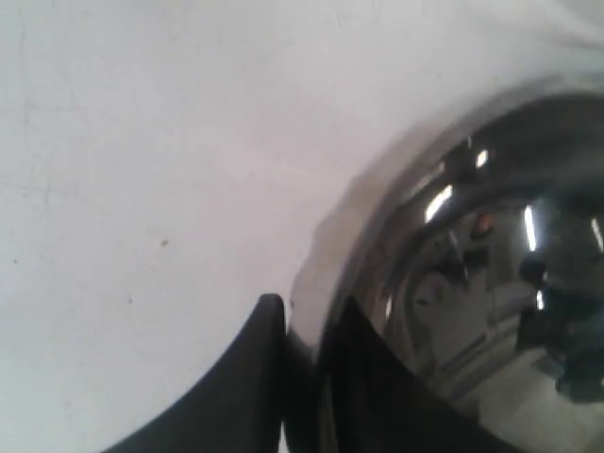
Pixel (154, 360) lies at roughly 13.3 centimetres from the camera.
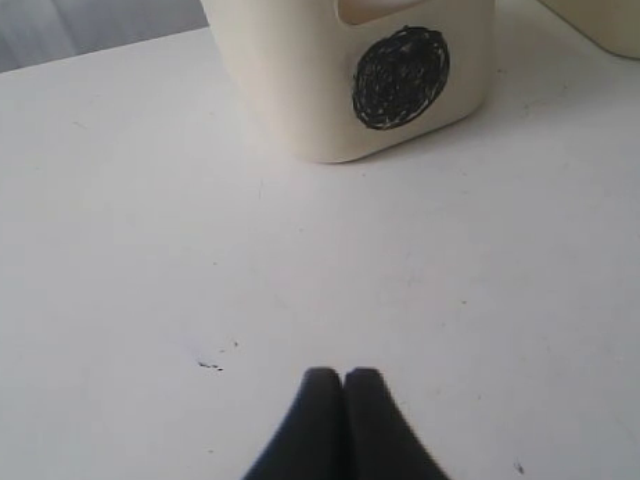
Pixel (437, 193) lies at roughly 40.9 centimetres from the camera.
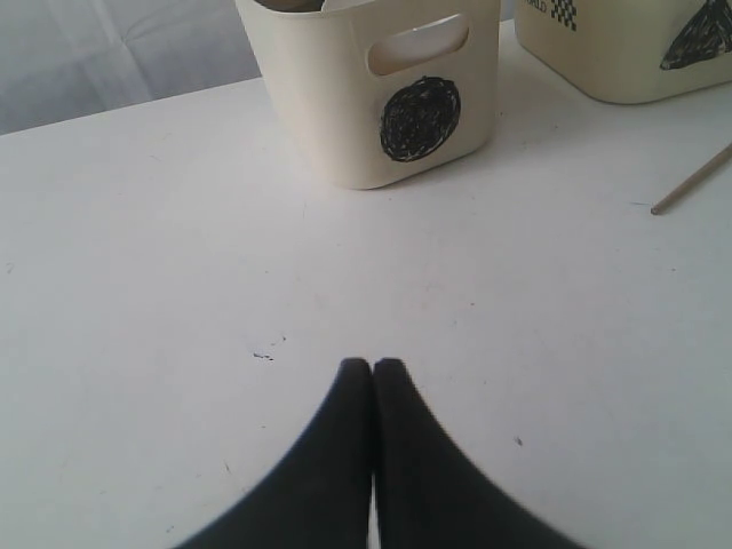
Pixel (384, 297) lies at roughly 36.6 centimetres from the camera.
